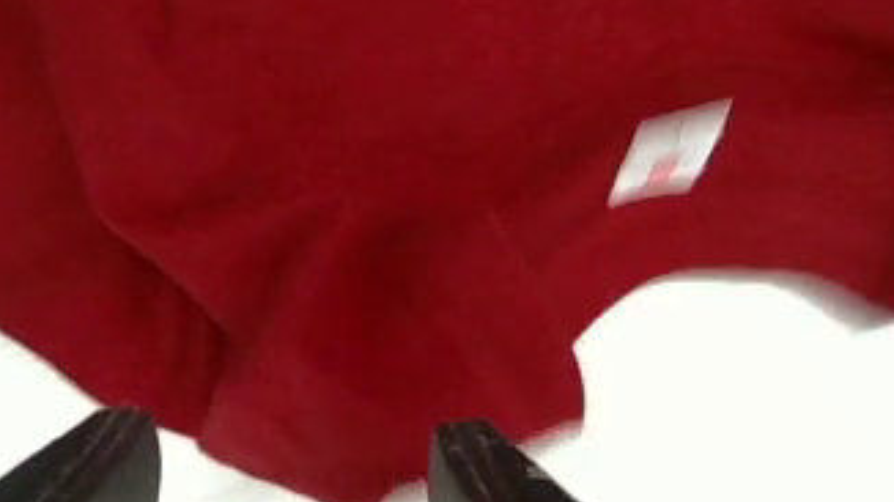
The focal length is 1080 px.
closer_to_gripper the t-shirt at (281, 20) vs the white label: t-shirt
